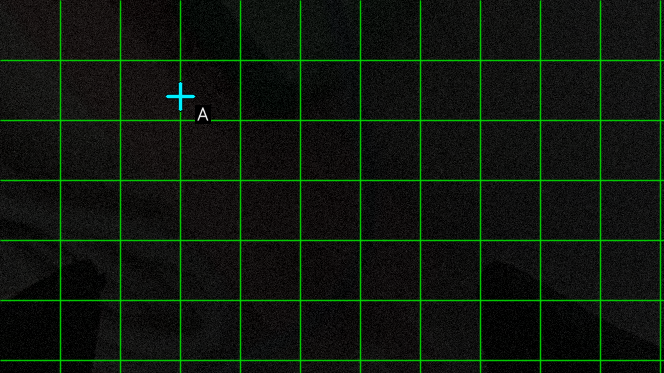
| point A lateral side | Left |
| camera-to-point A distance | 17.5 centimetres |
